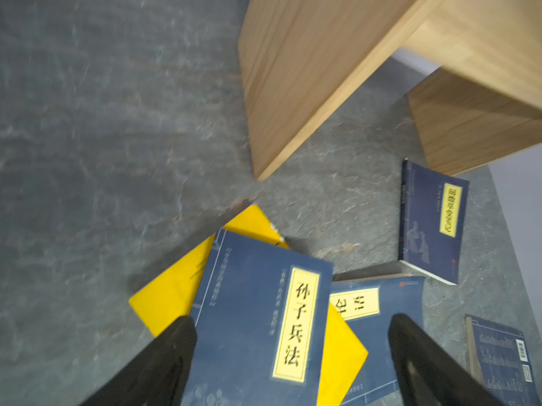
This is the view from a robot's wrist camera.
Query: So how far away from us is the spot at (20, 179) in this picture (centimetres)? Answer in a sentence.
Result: Looking through the camera, the spot at (20, 179) is about 20.7 cm away.
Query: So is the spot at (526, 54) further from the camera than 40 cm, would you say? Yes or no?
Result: no
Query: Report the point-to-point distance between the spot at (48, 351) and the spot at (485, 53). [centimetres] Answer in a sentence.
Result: The segment joining the spot at (48, 351) and the spot at (485, 53) has a length of 36.4 cm.
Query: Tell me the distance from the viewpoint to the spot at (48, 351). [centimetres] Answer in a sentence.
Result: Along the camera's viewing axis, the spot at (48, 351) is 18.7 cm out.
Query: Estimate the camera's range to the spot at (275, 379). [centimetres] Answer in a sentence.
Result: The spot at (275, 379) has a depth from the camera of 21.2 cm.
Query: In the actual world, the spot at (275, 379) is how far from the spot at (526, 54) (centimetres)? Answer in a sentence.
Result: Going straight from the spot at (275, 379) to the spot at (526, 54) covers 34.8 cm.
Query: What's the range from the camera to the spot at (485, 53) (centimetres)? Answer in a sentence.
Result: The spot at (485, 53) lies at roughly 13.5 cm from the camera.
